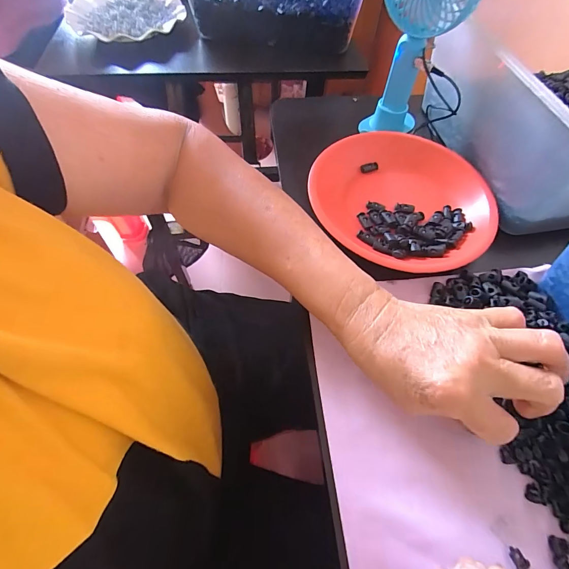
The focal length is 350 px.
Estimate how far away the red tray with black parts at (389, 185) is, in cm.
38.5
